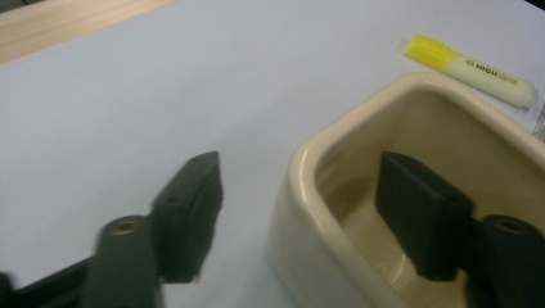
Relative to the camera, the cup at [309, 193] sits at a depth of seven centimetres.
The spot at [468, 152] is at a depth of eleven centimetres.
As for the spot at [352, 225] and the spot at [176, 71], the farther away is the spot at [176, 71].
